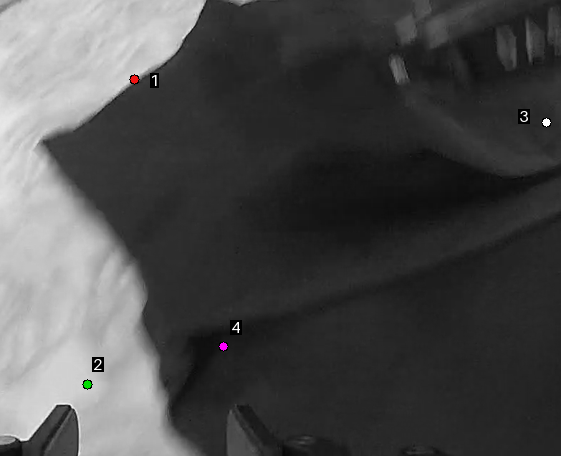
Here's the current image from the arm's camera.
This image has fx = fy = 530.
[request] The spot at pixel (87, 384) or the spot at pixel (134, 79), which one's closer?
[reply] The spot at pixel (87, 384)
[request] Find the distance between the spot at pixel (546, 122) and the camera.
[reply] 30.1 centimetres
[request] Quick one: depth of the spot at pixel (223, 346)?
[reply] 24.8 centimetres
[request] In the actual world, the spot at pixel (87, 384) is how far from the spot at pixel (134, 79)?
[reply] 24.4 centimetres
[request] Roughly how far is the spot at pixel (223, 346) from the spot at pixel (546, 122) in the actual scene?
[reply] 23.7 centimetres
